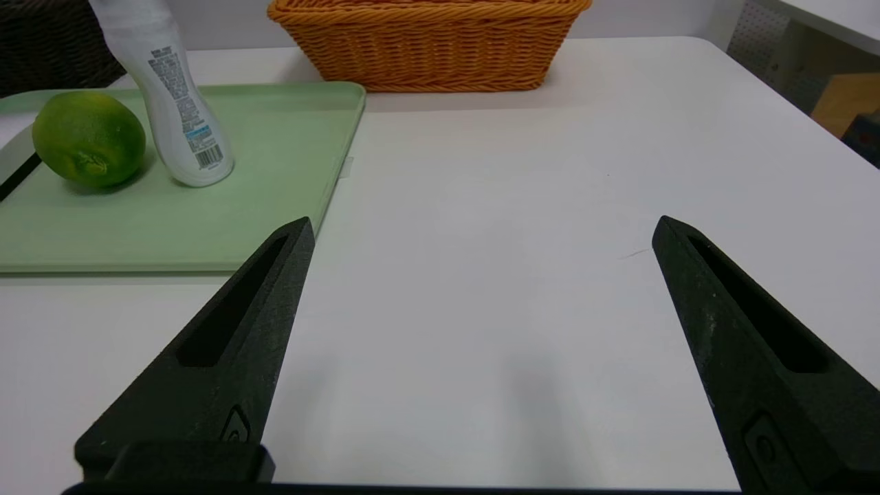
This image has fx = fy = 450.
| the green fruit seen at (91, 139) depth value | 31 centimetres |
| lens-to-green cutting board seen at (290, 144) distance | 38 centimetres |
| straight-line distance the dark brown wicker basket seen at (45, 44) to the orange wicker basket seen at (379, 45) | 33 centimetres |
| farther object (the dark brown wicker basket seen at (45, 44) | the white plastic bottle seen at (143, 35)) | The dark brown wicker basket |
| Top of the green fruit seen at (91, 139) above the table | 7 centimetres |
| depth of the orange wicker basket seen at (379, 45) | 41 centimetres |
